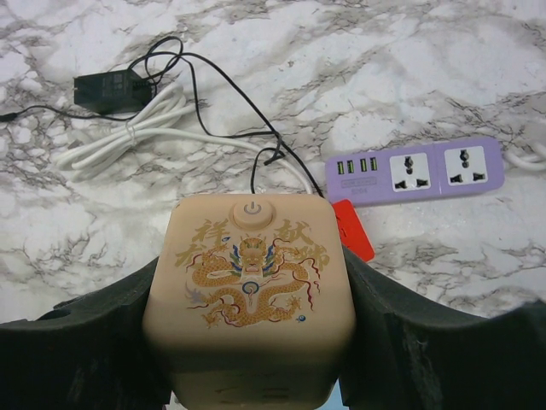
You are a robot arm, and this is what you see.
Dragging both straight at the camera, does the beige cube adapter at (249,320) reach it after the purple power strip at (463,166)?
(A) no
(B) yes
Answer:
(A)
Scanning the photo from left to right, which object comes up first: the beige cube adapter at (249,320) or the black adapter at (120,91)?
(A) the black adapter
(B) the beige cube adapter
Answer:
(A)
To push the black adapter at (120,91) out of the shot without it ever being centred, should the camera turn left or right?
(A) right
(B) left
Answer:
(A)
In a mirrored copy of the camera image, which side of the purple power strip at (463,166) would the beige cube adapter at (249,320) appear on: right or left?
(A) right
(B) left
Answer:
(A)
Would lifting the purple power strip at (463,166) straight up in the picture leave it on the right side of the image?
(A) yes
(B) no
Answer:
(A)
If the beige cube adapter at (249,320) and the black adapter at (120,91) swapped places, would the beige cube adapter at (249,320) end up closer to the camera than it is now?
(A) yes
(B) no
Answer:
(B)
